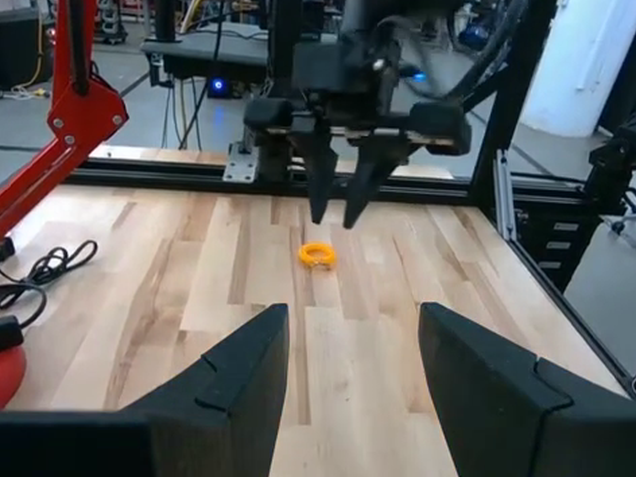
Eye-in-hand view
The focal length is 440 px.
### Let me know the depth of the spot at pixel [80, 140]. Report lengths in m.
about 0.322 metres

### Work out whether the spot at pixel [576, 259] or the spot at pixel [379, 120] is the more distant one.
the spot at pixel [576, 259]

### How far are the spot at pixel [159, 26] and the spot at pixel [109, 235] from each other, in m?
about 0.741 metres

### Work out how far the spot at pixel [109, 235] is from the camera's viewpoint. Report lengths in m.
about 0.588 metres

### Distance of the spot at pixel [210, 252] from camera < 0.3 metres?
no

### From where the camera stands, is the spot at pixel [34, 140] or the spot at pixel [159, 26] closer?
the spot at pixel [159, 26]

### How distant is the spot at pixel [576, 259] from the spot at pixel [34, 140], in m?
about 3.833 metres

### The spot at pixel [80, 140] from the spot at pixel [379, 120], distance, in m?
about 0.226 metres

